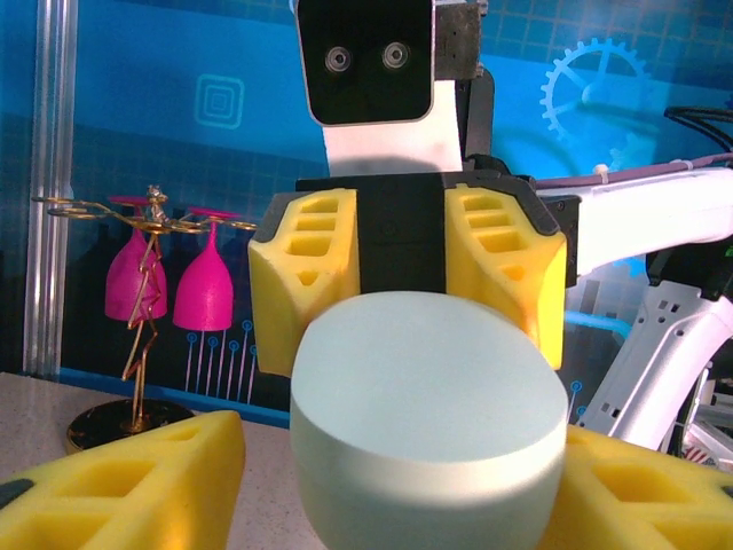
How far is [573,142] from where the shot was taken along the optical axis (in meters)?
0.649

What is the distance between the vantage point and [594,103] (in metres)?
0.640

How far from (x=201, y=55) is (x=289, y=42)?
140 mm

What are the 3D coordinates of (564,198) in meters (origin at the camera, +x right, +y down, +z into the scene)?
(0.118, -0.045, 0.265)

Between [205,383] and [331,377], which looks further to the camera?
[205,383]

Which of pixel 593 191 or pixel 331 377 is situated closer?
pixel 331 377

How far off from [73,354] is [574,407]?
84.2 centimetres

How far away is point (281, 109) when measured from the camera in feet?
2.234

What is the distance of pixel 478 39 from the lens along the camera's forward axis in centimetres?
14.7

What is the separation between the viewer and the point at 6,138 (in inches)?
25.30

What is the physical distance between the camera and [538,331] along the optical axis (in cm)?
8.4

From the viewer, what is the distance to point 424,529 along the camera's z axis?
5.0cm

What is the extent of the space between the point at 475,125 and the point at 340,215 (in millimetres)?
157

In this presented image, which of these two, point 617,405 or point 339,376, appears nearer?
point 339,376

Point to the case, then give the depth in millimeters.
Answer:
(430, 413), 54 millimeters

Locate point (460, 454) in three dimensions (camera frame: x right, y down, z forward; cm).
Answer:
(1.0, 1.9, 4.8)

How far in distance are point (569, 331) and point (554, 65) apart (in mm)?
394

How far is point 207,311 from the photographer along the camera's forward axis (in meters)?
0.632
